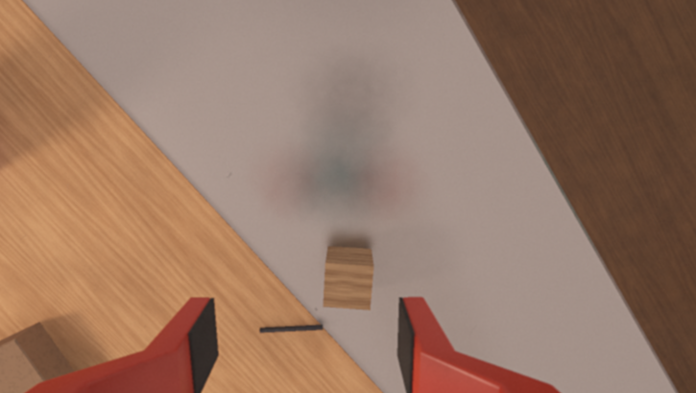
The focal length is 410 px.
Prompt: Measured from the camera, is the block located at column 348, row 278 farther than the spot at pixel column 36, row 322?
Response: no

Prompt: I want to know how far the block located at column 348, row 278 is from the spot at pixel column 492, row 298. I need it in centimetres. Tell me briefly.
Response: Approximately 9.2 centimeters.

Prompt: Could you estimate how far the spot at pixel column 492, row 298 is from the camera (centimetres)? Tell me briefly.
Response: That's 24.6 centimeters.

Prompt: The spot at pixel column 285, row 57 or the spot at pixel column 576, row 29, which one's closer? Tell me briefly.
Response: It looks like the spot at pixel column 285, row 57 is nearer.

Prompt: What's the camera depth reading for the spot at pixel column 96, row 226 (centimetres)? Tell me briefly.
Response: It's about 23.5 centimeters away.

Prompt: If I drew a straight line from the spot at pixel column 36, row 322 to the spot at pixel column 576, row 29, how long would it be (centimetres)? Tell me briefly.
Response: Just about 126.4 centimeters.

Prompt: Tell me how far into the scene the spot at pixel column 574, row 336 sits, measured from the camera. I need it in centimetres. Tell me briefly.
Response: I'd estimate 25.1 centimeters.

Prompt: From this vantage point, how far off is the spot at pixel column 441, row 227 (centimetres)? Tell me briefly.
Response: About 23.6 centimeters from the camera.

